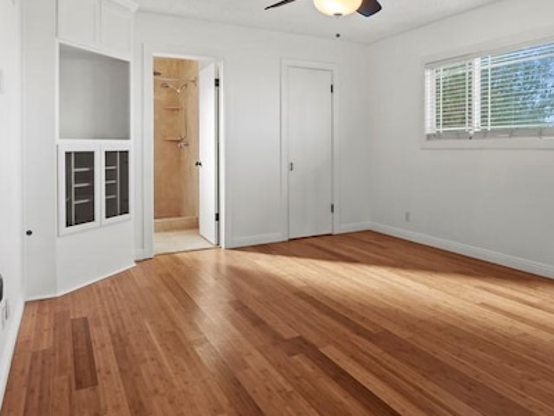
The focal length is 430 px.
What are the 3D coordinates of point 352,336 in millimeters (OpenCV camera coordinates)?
(498, 817, 2851)

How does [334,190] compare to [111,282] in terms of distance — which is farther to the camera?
[334,190]

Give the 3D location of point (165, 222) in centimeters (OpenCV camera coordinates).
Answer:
(-165, 19, 679)

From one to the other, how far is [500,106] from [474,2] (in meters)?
1.11

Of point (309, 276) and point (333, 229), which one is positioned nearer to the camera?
point (309, 276)

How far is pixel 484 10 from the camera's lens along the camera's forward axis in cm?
421

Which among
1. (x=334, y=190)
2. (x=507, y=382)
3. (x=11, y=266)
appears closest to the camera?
(x=507, y=382)

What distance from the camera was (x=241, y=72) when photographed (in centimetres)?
523

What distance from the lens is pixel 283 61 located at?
5.45 m

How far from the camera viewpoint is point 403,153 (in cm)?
554

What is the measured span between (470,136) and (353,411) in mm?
3528

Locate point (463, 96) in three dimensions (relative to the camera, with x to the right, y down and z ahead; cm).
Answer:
(212, -127, 464)

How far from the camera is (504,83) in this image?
163 inches

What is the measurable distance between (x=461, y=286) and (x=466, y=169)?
1.52 m

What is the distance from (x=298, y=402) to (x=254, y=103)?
3.91m

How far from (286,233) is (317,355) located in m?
3.17

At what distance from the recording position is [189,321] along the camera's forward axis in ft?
10.5

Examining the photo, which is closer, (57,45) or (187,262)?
(57,45)

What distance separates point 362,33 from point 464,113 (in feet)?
5.75

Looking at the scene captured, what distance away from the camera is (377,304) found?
338 centimetres

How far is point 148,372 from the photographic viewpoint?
253cm

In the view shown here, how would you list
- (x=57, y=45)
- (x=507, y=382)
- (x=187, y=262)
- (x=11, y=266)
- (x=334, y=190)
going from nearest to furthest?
(x=507, y=382), (x=11, y=266), (x=57, y=45), (x=187, y=262), (x=334, y=190)

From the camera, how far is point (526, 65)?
3.91 meters
